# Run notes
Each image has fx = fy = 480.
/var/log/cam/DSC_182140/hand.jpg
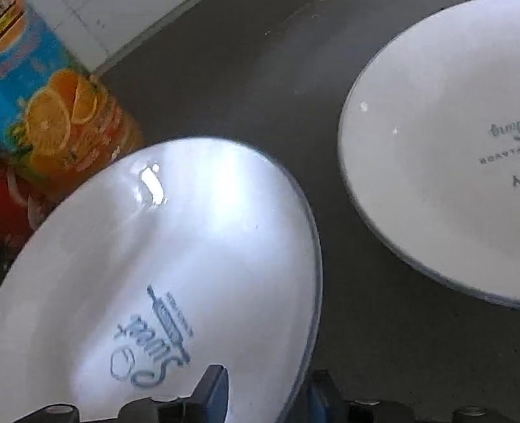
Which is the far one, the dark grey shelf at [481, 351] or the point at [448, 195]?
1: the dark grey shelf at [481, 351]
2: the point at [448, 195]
2
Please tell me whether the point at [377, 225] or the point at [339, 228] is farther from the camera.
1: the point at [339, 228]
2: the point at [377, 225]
1
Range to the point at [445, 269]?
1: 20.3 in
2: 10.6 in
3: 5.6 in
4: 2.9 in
3
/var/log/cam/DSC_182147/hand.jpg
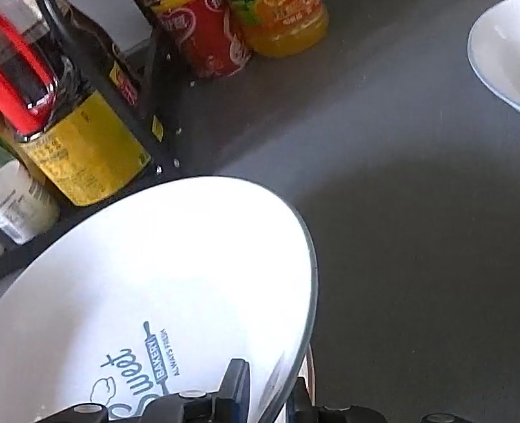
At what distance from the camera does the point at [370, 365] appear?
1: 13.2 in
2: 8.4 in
2
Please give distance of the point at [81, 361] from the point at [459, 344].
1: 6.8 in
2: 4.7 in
1
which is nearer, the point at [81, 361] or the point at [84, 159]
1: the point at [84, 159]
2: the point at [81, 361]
2
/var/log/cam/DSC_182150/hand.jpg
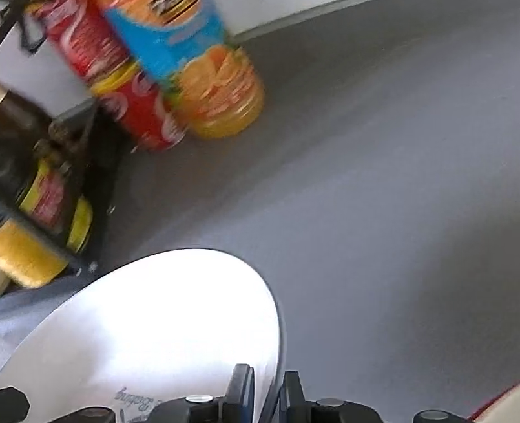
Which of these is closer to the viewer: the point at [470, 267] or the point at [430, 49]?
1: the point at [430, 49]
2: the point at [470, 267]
2
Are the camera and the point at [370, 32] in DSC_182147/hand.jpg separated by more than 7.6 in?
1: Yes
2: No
1
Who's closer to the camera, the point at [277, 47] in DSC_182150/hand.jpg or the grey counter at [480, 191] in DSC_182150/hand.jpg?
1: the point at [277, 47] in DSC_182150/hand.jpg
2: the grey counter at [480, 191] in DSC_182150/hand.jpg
2
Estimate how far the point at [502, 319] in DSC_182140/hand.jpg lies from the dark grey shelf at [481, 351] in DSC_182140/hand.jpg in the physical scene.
0.6 in.
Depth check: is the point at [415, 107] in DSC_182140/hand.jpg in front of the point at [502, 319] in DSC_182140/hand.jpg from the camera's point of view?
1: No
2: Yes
1
